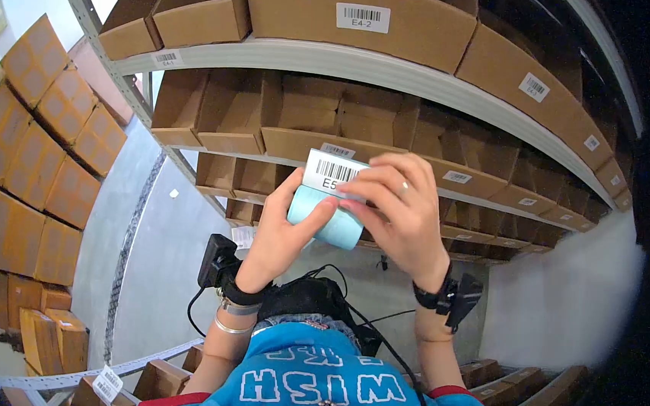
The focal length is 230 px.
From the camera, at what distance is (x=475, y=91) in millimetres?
306

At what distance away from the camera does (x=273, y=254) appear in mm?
217

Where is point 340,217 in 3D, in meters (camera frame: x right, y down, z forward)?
(0.015, 0.014, 0.228)

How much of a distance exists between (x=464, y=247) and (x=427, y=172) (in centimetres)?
141.5

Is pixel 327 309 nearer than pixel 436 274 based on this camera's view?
No

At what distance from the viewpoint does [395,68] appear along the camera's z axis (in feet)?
1.012

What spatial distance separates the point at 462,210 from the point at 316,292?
804mm

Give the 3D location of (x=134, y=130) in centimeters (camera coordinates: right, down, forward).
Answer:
(-196.2, -74.9, 173.8)

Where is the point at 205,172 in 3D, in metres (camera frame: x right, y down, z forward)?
(-0.524, -0.130, 0.925)

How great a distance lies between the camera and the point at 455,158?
1.985 ft

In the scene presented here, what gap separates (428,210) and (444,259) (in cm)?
8.5

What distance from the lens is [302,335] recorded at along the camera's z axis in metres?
0.384

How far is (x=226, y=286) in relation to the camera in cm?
24.1

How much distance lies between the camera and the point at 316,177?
9.39 inches

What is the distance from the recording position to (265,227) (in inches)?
8.90

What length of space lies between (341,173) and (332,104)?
364 millimetres

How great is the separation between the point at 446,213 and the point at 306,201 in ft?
2.690

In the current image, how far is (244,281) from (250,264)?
22 mm

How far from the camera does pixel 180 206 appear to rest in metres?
1.550
